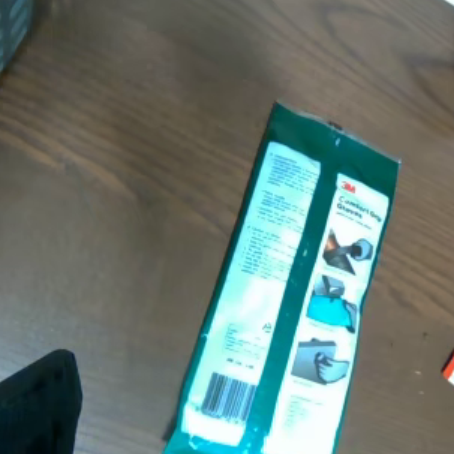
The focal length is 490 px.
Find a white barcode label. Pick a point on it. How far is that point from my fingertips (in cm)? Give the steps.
Where the fingertips would meet: at (266, 378), depth ≈ 9.5 cm
White barcode label: at (228, 399), depth ≈ 36.6 cm
Forward = object depth − fingertip depth = 36.6 − 9.5 = 27.1 cm
Right of the fingertips ≈ -3.1 cm
Down from the fingertips ≈ 11.2 cm
Distance = √(forward² + right² + down²) = √(27.1² + (-3.1)² + 11.2²) = 29.5 cm
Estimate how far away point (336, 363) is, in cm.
40.3
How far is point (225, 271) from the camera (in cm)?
39.1
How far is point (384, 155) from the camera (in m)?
0.476
